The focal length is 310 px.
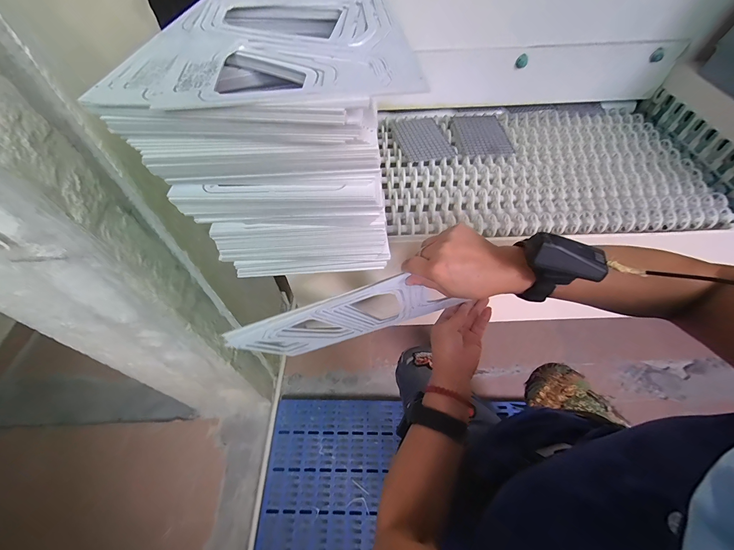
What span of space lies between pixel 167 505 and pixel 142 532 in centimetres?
9.3

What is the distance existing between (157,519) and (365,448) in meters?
0.747

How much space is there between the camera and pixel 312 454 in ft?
3.761

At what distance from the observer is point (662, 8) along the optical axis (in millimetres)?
637

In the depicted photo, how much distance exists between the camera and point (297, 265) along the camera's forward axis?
0.346 meters

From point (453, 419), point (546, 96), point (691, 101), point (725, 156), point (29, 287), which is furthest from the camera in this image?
point (546, 96)

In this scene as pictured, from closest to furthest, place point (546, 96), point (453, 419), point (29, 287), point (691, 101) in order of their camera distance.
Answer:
1. point (453, 419)
2. point (29, 287)
3. point (691, 101)
4. point (546, 96)

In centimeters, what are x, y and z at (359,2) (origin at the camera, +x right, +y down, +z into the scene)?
(-0.7, -25.7, 29.7)

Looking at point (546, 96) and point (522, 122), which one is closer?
point (522, 122)

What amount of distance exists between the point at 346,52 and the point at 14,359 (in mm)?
1982

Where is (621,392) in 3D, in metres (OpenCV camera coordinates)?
(1.048, 0.484, 1.295)

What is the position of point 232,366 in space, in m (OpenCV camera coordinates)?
(-0.389, 0.266, 0.913)

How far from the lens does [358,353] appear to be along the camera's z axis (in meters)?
1.396

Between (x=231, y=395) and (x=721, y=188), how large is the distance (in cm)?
141.3

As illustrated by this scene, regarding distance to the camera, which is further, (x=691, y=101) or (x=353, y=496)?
(x=353, y=496)

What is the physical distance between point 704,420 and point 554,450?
0.458ft

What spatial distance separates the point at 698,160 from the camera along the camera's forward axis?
0.654 m

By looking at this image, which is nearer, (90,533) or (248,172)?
(248,172)

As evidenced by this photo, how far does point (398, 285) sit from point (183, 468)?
1.316 m

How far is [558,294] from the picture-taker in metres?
0.338

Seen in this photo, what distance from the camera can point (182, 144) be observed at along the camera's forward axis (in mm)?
221

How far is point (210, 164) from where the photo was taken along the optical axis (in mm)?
236

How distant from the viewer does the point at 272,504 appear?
1073 millimetres
